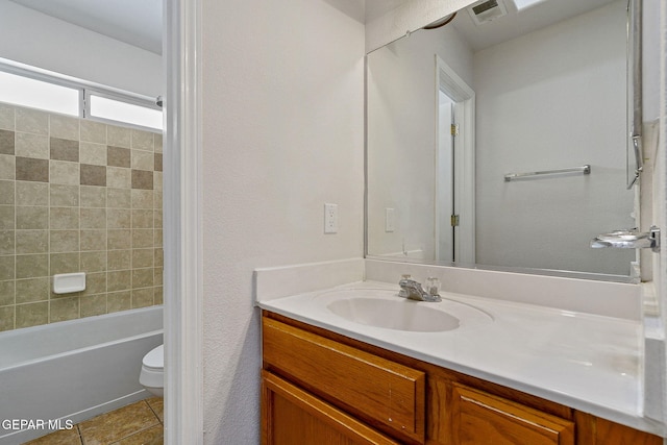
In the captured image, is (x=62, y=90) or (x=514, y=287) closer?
(x=514, y=287)

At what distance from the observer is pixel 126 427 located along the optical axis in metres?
1.70

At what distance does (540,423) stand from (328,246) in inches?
34.1

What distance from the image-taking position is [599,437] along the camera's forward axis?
440 millimetres

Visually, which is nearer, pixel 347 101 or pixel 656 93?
pixel 656 93

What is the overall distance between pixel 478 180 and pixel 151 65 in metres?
2.67

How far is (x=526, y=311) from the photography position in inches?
35.1

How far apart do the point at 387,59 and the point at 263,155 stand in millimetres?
770

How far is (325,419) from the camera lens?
776 mm

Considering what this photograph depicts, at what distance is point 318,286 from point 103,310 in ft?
6.45

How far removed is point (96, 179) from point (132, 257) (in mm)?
616

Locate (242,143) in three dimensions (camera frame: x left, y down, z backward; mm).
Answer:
(284, -247, -982)

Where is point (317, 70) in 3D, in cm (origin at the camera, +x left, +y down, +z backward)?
(6, -58, -121)

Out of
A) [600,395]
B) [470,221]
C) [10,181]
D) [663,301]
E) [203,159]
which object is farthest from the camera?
[10,181]

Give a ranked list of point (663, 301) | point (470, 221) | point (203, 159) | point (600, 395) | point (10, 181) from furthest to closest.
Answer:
point (10, 181), point (470, 221), point (203, 159), point (600, 395), point (663, 301)

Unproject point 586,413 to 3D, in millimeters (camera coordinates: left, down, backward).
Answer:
(-357, 270, -446)

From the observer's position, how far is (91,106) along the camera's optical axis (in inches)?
88.3

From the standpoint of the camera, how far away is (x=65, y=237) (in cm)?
209

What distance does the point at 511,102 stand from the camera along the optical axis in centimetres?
106

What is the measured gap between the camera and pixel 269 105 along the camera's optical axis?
1.05 metres

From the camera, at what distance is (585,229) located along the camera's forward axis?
3.01 ft

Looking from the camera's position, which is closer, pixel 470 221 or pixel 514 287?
pixel 514 287

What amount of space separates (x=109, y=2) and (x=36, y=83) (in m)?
0.71
